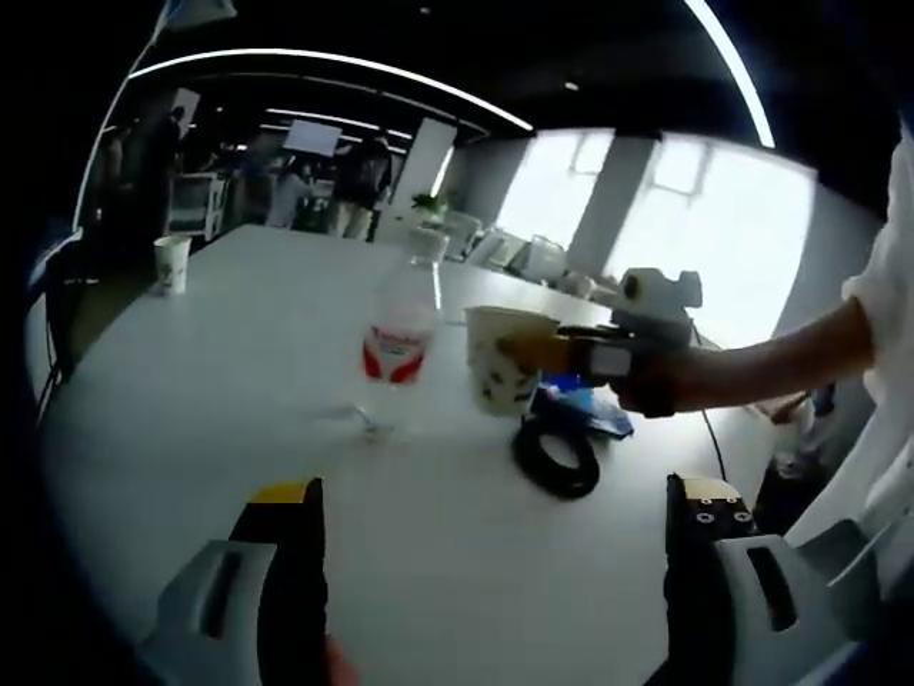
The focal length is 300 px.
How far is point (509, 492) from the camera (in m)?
0.250
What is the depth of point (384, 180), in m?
2.232
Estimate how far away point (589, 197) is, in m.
2.868
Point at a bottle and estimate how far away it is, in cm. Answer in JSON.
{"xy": [404, 322], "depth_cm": 20.3}
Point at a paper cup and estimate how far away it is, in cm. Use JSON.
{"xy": [503, 386], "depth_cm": 22.9}
